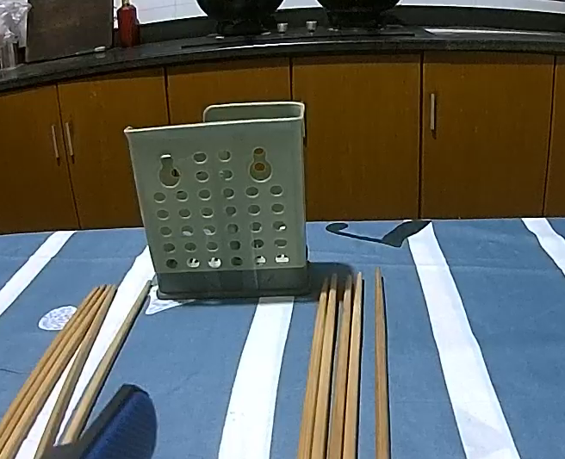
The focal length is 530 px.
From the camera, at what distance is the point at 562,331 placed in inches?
13.42

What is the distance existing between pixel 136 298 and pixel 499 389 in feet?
0.986

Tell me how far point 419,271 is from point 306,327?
127 mm

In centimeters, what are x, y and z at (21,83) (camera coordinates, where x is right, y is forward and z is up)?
(-89.5, 158.1, 48.0)

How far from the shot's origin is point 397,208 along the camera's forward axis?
1.640 metres

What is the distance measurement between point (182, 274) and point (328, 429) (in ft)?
0.655

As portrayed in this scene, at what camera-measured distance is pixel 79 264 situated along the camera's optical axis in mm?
512

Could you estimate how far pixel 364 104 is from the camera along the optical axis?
1.523m

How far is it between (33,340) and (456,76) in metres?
1.392

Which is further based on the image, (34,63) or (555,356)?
(34,63)

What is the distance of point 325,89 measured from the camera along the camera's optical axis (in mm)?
1515

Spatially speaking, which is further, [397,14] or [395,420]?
[397,14]

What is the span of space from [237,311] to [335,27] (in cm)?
149.3

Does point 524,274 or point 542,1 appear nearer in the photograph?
point 524,274

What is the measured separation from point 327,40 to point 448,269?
121.3 cm

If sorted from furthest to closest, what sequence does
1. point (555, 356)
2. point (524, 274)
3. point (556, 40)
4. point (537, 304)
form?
point (556, 40) → point (524, 274) → point (537, 304) → point (555, 356)

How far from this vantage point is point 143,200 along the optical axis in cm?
40.6

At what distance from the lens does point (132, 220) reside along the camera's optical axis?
1730mm

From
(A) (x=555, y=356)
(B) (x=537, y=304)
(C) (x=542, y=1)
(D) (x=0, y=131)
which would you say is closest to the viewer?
(A) (x=555, y=356)

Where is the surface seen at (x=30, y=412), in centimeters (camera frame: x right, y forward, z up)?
(-16.9, 30.5, -11.5)

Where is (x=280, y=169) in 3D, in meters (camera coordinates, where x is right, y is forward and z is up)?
(-0.002, 0.388, 0.044)

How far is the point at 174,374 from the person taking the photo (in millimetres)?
343

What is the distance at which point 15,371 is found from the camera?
0.352m
